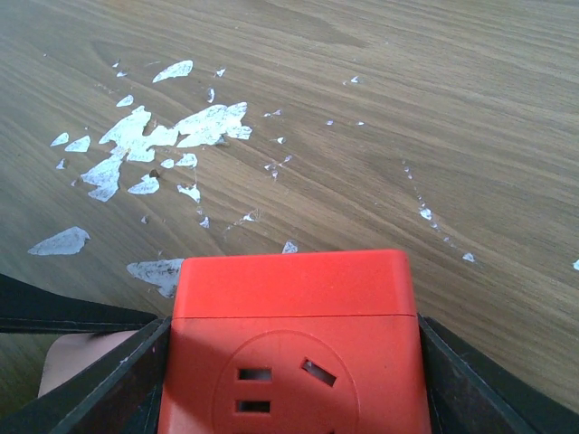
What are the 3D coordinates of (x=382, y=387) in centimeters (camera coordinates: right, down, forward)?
(1.9, 3.5, 7.3)

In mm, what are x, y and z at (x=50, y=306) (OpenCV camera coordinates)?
(-75, 27, 109)

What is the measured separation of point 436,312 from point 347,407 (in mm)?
72

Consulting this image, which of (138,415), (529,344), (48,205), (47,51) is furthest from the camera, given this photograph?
(47,51)

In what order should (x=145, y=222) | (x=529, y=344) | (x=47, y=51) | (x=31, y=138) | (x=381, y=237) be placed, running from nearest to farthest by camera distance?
(x=529, y=344) < (x=381, y=237) < (x=145, y=222) < (x=31, y=138) < (x=47, y=51)

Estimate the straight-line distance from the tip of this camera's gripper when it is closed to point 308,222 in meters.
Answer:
0.07

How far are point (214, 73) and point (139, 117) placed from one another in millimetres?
51

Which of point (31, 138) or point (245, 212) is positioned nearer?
point (245, 212)

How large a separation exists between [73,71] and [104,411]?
0.25m

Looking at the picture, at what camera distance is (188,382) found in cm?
7.9

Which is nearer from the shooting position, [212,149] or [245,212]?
[245,212]

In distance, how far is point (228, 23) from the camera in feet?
0.74

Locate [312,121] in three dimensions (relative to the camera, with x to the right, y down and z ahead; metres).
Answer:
(0.011, -0.049, 0.178)

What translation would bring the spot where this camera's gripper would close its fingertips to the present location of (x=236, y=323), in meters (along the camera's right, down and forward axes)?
(-0.013, -0.009, -0.013)

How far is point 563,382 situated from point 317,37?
0.19m

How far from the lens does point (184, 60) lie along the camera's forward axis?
22.1 centimetres

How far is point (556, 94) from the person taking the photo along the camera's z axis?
0.15 metres

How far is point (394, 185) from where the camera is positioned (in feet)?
0.50

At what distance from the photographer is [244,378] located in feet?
0.26

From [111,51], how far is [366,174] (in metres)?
0.20

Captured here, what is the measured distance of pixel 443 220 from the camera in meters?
0.14

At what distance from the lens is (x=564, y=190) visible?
0.448 ft

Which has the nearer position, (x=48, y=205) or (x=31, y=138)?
(x=48, y=205)

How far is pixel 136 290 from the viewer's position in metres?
0.16

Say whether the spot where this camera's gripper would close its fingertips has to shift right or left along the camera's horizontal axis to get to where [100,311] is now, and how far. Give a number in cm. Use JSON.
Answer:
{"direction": "left", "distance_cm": 6.4}

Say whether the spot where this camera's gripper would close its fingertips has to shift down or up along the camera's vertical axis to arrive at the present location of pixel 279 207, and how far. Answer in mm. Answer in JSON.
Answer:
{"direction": "up", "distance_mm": 38}

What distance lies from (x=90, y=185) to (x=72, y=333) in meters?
0.10
